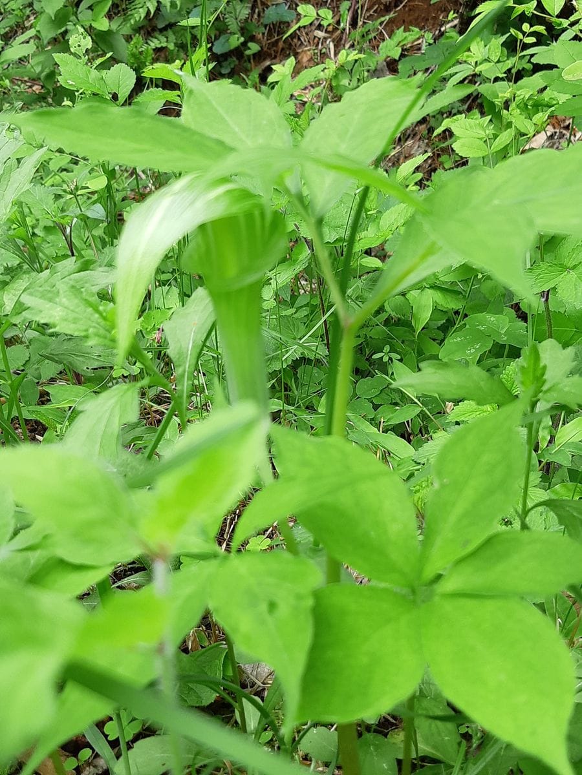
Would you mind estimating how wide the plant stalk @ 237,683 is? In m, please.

0.004m

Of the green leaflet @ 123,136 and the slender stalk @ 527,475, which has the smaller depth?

The green leaflet

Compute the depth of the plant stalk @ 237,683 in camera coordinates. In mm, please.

518mm

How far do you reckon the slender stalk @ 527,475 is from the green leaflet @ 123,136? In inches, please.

10.1in

